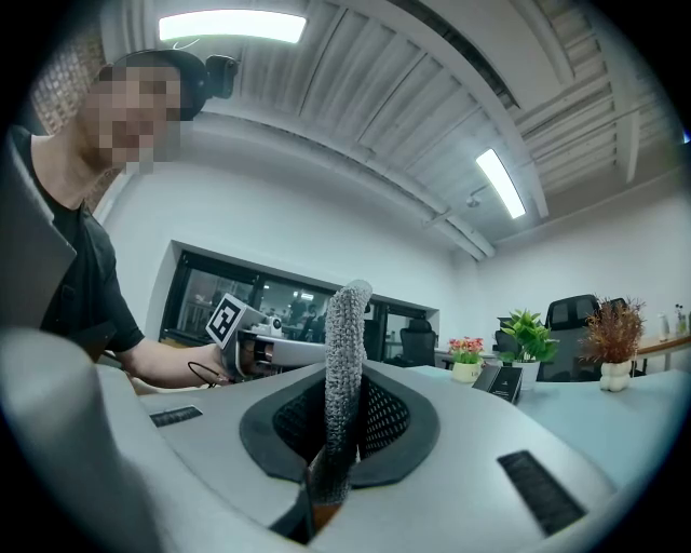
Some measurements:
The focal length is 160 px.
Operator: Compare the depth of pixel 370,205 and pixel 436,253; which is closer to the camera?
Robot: Pixel 370,205
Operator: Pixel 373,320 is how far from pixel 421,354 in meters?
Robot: Around 0.92 m
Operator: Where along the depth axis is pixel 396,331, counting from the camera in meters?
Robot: Around 2.69 m
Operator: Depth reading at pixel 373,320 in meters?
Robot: Around 2.60 m
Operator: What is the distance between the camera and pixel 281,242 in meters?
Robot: Around 1.79 m
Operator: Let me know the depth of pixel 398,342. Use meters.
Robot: Around 2.65 m
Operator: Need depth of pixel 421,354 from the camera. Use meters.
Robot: Around 2.09 m
